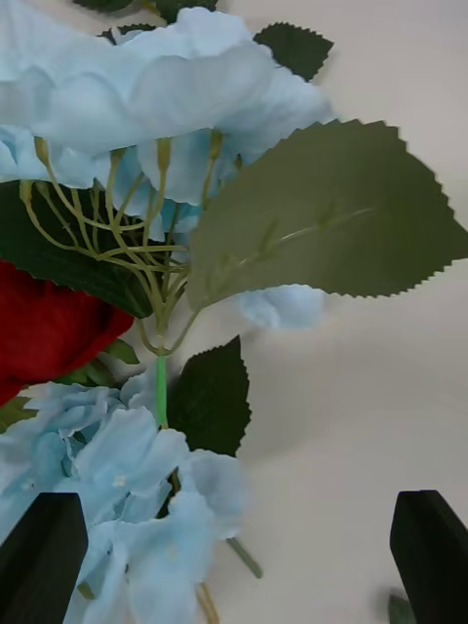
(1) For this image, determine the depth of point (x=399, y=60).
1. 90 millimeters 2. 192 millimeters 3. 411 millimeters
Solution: 2
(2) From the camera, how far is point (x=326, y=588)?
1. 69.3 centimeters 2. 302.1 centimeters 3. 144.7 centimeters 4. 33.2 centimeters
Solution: 4
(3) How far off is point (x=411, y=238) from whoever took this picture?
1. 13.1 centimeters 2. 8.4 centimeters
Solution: 1
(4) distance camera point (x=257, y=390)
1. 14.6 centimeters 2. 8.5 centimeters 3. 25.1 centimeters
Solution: 3
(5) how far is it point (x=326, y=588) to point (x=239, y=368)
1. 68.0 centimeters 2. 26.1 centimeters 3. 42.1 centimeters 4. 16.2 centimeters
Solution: 2
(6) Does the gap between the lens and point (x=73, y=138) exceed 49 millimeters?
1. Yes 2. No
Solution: 1
